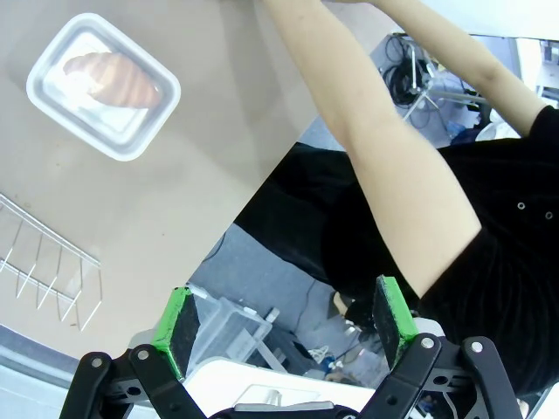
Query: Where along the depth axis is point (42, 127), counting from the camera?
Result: Approx. 33.9 centimetres
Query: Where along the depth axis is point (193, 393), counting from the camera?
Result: Approx. 68.1 centimetres
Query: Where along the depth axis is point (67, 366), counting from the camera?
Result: Approx. 135.5 centimetres
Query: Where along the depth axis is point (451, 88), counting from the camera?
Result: Approx. 234.5 centimetres
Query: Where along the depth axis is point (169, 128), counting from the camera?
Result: Approx. 45.0 centimetres
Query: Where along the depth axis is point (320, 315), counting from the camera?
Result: Approx. 240.6 centimetres
